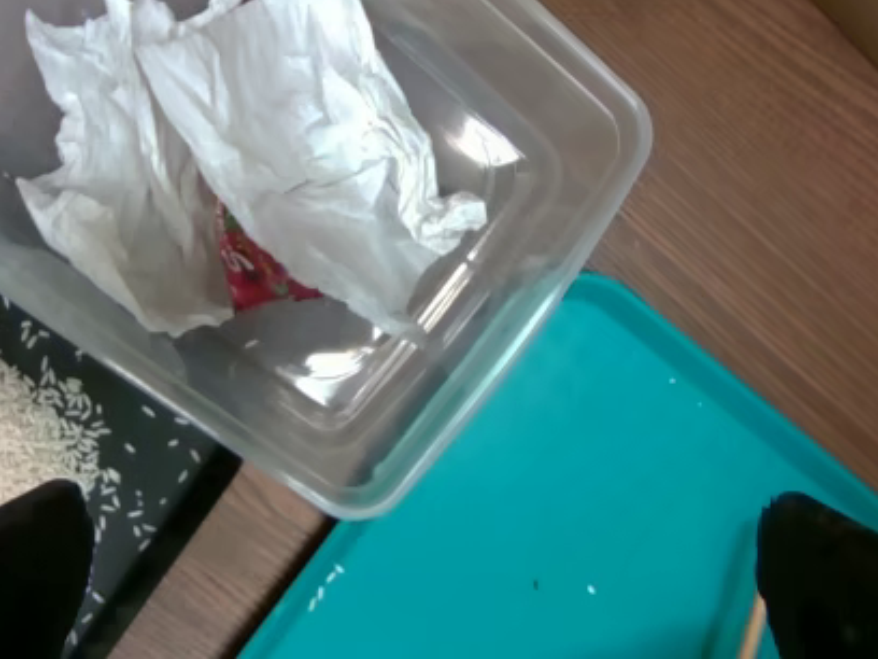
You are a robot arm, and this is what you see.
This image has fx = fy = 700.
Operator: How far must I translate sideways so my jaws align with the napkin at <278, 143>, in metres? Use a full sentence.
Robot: I need to move sideways to line up with the napkin at <278, 143>, and the move is 0.064m to the left.
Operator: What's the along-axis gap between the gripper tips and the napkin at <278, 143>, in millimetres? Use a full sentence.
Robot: The along-axis distance from the fingertips to the napkin at <278, 143> works out to 219mm.
